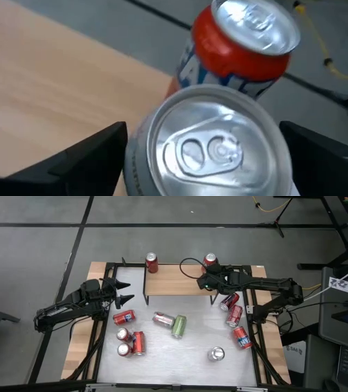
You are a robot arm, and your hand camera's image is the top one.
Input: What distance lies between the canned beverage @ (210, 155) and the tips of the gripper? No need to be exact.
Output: approximately 0.03 m
